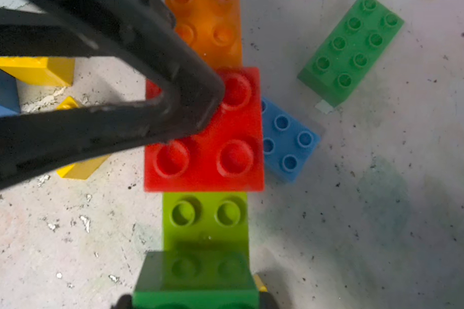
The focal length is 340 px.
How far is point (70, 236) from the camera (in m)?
0.222
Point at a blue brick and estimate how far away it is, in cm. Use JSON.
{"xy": [292, 141], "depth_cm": 20.9}
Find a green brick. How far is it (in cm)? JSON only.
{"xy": [336, 69], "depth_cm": 21.8}
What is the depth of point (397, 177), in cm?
22.1
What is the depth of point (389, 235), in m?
0.214
